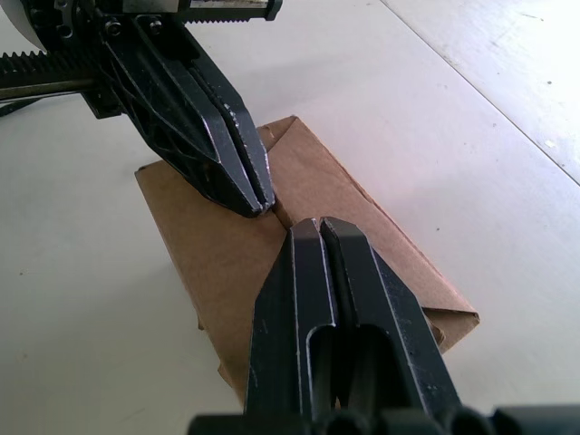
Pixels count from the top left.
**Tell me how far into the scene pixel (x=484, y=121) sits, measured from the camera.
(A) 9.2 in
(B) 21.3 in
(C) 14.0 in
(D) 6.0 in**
A

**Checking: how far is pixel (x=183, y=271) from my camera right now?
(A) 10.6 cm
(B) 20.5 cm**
A

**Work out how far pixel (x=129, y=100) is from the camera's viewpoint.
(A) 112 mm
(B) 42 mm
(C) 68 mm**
A

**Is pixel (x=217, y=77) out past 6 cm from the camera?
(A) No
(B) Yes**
B

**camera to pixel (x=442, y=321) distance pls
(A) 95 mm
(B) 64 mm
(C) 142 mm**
A

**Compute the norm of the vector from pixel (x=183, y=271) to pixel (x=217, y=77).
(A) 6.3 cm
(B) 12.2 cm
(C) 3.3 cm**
A

